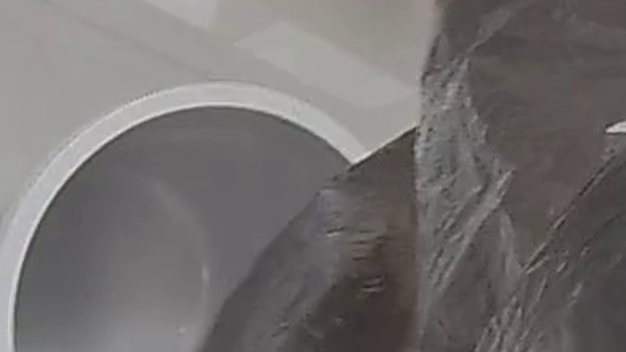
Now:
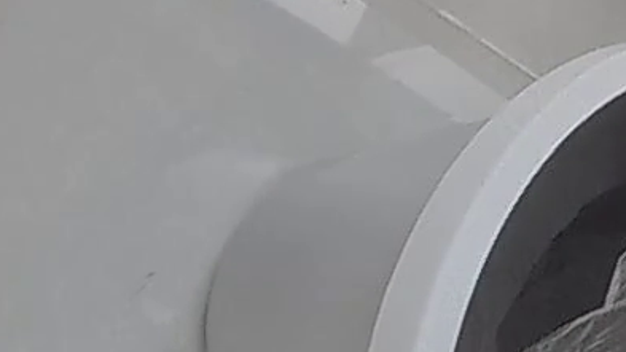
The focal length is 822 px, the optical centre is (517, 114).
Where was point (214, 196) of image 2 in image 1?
out of view
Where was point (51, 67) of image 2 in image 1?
out of view
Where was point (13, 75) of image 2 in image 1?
out of view
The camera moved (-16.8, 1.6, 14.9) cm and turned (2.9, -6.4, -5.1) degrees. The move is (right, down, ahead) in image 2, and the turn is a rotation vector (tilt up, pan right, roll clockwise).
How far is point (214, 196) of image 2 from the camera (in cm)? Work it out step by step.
Match in image 1: out of view, so can't triangulate
Estimated depth ≈ 39.0 cm
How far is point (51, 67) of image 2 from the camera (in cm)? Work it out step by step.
Match in image 1: out of view, so can't triangulate
Estimated depth ≈ 34.8 cm
